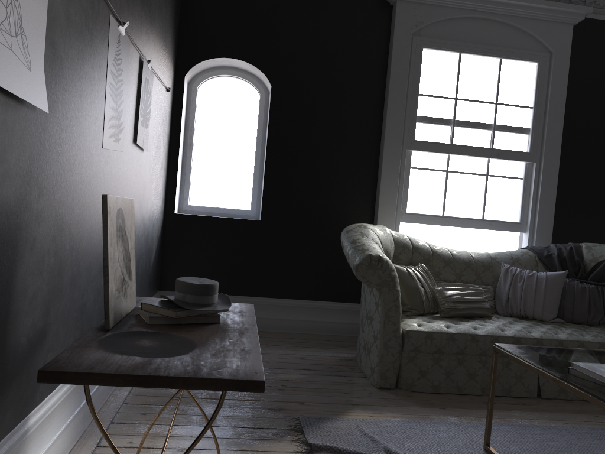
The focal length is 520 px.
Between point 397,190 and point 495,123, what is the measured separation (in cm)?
122

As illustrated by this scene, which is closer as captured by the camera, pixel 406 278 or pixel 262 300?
pixel 406 278

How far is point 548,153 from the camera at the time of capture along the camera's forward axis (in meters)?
5.32

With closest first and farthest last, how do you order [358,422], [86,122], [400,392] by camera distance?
[86,122], [358,422], [400,392]

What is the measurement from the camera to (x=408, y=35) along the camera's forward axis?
5089 mm

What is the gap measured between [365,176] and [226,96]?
1.64m

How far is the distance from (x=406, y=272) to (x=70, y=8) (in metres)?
3.05

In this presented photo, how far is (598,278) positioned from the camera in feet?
14.8

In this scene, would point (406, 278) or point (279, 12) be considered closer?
point (406, 278)

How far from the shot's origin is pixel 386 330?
11.9 ft

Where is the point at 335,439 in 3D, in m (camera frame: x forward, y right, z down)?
(2.72, 0.17, 1.05)

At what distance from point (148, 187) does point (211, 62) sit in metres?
1.74

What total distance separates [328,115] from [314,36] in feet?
2.53

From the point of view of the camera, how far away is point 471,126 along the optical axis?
207 inches

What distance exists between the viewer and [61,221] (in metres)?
2.12

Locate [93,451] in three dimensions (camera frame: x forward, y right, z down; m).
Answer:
(2.40, -0.96, 0.98)

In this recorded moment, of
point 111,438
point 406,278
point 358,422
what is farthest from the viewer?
point 406,278

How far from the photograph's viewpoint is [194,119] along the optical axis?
209 inches

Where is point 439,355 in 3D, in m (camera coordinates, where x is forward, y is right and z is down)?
(3.70, 0.97, 0.83)

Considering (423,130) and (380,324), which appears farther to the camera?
(423,130)

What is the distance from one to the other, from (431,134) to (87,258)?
3725 mm

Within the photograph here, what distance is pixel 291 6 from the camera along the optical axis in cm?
508

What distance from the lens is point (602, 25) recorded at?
5.47 meters
